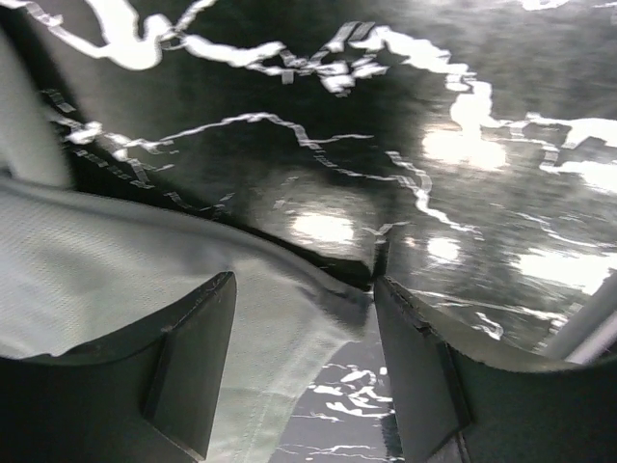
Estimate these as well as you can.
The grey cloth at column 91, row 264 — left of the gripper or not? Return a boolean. True
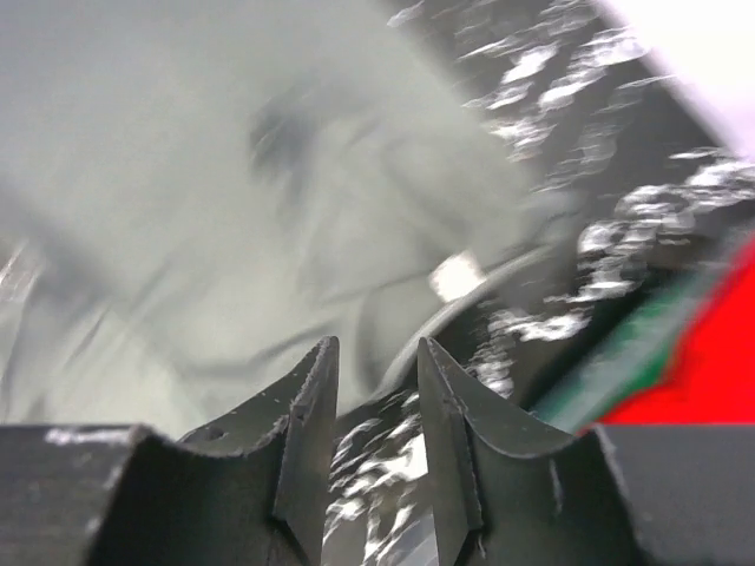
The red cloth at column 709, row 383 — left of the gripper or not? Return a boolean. False
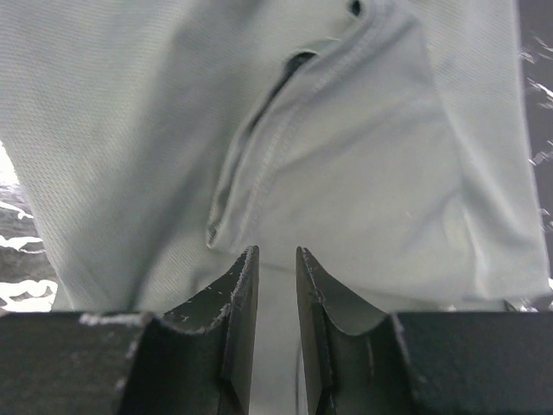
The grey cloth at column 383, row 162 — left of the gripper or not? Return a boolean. False
